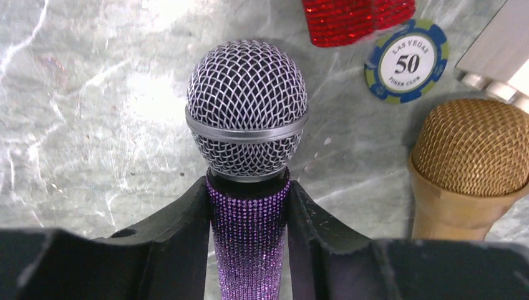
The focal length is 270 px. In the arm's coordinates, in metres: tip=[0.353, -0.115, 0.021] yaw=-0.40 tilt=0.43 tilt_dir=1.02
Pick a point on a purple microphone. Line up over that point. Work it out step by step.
Purple microphone: at (247, 112)
Going straight down, the gripper lands at: (252, 183)
Gap right in the image: about -0.003 m
Gap up in the image: about 0.052 m
Image right, in the arm's axes = (cos(yaw), sin(yaw)) = (cos(-0.40), sin(-0.40)) = (0.921, -0.389)
Image up, in the arm's axes = (-sin(yaw), cos(yaw)) = (0.389, 0.921)
Move = gap right * image right + gap up * image up = -0.003 * (0.921, -0.389) + 0.052 * (0.389, 0.921) = (0.017, 0.049) m
New position = tip + move = (0.353, -0.115) + (0.017, 0.049) = (0.370, -0.066) m
Distance to move = sqrt(0.017^2 + 0.049^2) = 0.052 m
Lined up before moving (within 0.02 m)? 0.052 >= 0.02, so no
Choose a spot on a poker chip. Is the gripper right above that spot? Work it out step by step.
Poker chip: at (405, 67)
Going straight down, the gripper lands at: (252, 183)
Gap right in the image: about 0.075 m
Gap up in the image: about 0.061 m
Image right, in the arm's axes = (cos(yaw), sin(yaw)) = (cos(-0.40), sin(-0.40)) = (0.921, -0.389)
Image up, in the arm's axes = (-sin(yaw), cos(yaw)) = (0.389, 0.921)
Move = gap right * image right + gap up * image up = 0.075 * (0.921, -0.389) + 0.061 * (0.389, 0.921) = (0.093, 0.027) m
New position = tip + move = (0.353, -0.115) + (0.093, 0.027) = (0.446, -0.088) m
Distance to move = sqrt(0.093^2 + 0.027^2) = 0.097 m
Lined up (within 0.02 m)? 0.097 >= 0.02, so no
